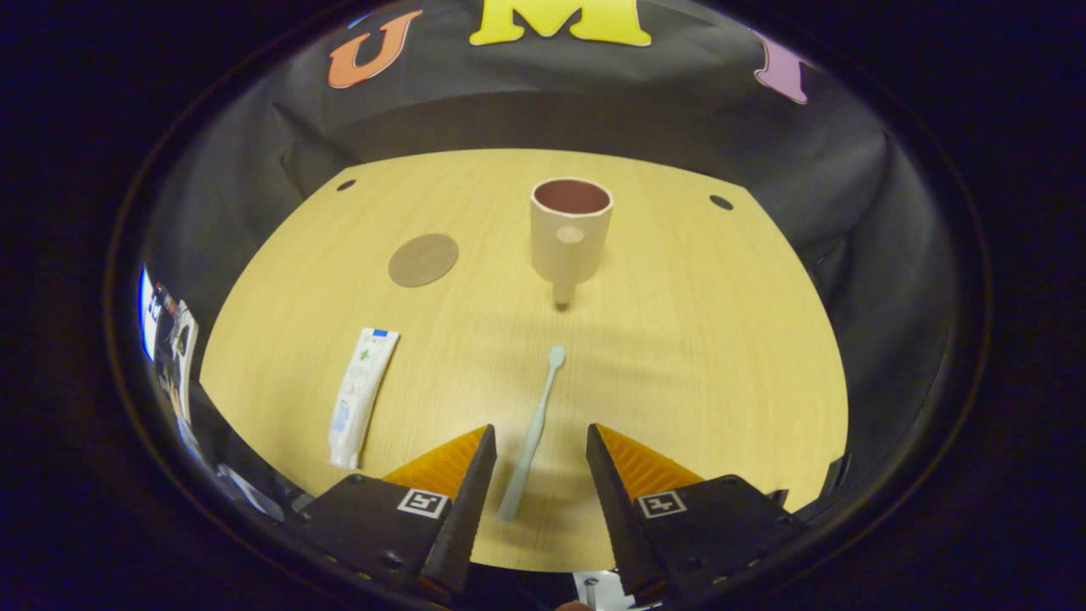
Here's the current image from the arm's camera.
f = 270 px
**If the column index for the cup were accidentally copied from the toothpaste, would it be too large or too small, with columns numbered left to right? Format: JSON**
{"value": "too small"}

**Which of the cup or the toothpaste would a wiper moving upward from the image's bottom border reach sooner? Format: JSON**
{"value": "the toothpaste"}

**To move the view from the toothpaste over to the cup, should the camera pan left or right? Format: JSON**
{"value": "right"}

